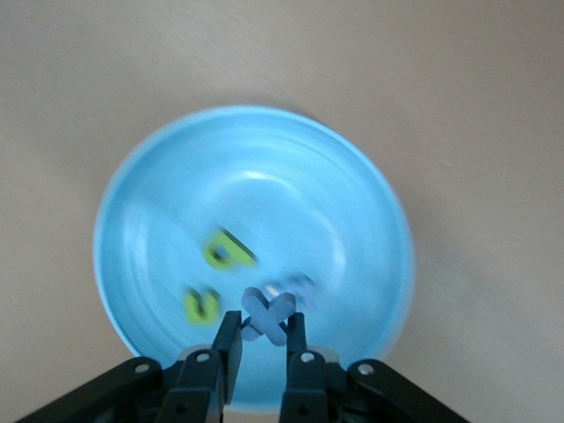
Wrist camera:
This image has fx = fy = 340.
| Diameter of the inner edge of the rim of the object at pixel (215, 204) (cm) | 18.9 |
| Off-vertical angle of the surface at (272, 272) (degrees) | 89 |
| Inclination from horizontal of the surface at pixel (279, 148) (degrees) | 21 |
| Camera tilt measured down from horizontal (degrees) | 79 |
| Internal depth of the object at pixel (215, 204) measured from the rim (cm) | 2.0 |
